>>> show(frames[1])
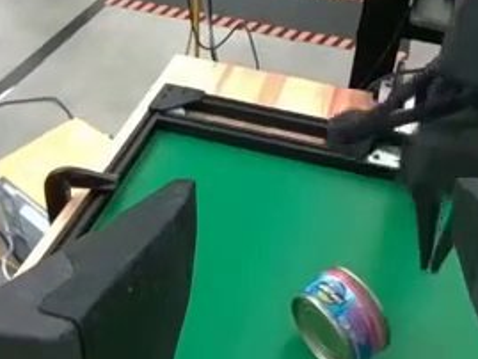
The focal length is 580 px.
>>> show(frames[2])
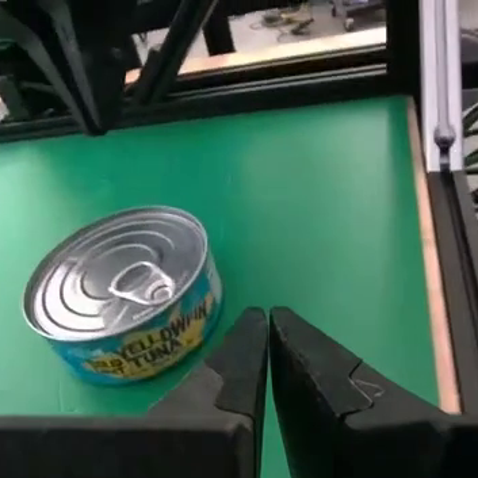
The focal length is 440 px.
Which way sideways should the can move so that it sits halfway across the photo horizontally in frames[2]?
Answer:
Right.
